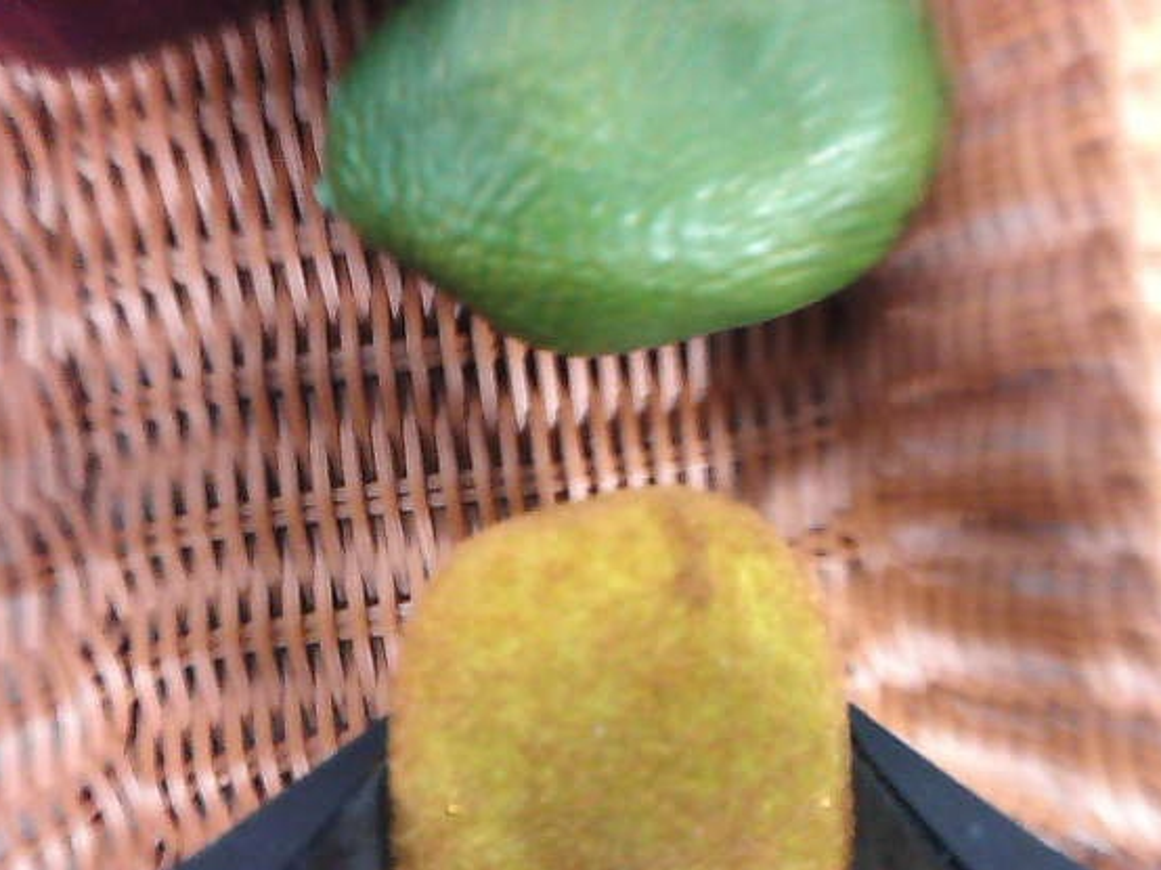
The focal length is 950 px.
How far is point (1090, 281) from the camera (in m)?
0.12
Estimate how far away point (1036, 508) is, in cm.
13.0
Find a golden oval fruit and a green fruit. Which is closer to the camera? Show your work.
Golden oval fruit: at (619, 753), depth ≈ 9.3 cm
Green fruit: at (631, 160), depth ≈ 12.0 cm
Compare the depths: 9.3 < 12.0
Closer: golden oval fruit
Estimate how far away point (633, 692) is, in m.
0.09
